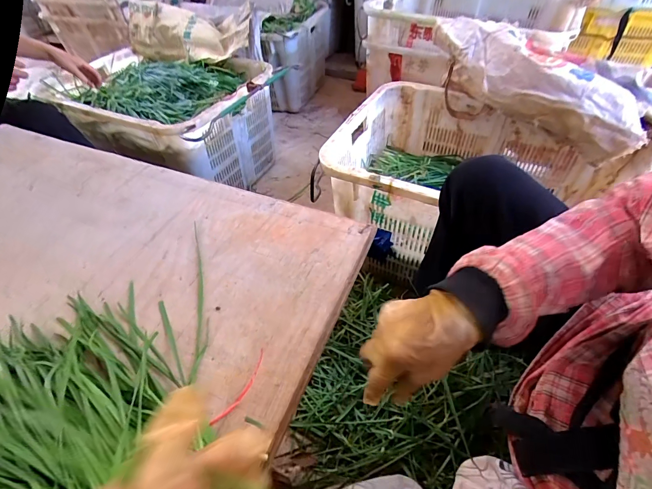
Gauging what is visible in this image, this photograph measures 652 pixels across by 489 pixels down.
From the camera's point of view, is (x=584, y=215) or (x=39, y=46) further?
(x=39, y=46)

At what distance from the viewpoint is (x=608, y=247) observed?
0.303 metres

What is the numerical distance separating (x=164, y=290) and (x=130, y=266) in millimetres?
77

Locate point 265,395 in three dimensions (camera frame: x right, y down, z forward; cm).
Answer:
(-6.7, 16.7, 37.4)

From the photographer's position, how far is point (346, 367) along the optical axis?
2.426 feet

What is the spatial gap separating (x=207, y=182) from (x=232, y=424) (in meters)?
0.420

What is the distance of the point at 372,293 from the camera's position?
32.92 inches

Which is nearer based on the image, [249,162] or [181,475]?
[181,475]

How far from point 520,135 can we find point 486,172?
1.682 ft

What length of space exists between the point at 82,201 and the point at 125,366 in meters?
0.356

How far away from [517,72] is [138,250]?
0.808 meters

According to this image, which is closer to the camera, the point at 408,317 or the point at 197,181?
the point at 408,317

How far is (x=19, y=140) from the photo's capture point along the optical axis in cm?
71.5

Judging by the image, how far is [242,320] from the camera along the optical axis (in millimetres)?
433

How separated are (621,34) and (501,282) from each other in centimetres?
144.6

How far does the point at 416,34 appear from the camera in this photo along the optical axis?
1.082 metres

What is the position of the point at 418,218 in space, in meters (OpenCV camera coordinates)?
(0.193, -0.053, 0.704)

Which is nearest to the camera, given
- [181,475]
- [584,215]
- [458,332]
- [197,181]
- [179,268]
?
[181,475]

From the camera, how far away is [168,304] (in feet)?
1.492

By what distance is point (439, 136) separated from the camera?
3.220ft

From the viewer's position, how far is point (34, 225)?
564 mm

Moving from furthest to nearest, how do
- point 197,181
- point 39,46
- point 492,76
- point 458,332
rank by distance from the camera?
point 39,46, point 492,76, point 197,181, point 458,332

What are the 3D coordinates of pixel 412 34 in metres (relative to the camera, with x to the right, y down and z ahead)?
(0.281, -0.680, 1.093)
